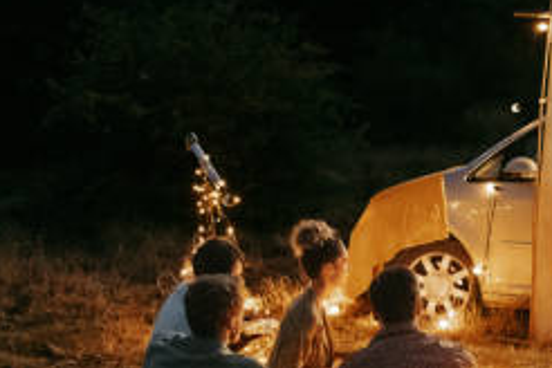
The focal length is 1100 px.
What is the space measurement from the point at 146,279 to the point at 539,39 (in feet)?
71.5

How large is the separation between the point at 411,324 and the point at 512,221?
4376 millimetres

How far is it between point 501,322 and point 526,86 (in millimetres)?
22543

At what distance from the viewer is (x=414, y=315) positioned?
4.51 meters

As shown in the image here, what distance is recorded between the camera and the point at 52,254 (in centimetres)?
1243

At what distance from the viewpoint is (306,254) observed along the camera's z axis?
5.57 meters

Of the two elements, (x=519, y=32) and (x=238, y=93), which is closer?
(x=238, y=93)

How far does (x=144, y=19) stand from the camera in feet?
53.2

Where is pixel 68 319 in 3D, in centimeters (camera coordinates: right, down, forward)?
(-179, 117, 946)

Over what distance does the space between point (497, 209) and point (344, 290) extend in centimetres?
162

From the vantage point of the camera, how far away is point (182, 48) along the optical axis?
15.3 m

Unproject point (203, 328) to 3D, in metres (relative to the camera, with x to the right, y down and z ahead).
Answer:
(-0.30, 0.59, 4.47)

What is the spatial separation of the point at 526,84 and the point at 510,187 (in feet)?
74.4

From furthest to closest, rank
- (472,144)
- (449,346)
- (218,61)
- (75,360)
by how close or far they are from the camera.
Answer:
(472,144) → (218,61) → (75,360) → (449,346)

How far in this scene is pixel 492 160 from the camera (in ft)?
29.1

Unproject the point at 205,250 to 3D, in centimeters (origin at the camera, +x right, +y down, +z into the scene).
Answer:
(-33, 31, 520)

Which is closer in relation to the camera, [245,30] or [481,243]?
[481,243]

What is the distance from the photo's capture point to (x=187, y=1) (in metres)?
16.4

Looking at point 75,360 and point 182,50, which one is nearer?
point 75,360

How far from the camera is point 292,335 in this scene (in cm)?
546

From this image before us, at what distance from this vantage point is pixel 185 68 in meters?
15.3

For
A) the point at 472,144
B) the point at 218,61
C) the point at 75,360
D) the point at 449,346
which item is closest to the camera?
the point at 449,346

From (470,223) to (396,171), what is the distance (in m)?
11.8
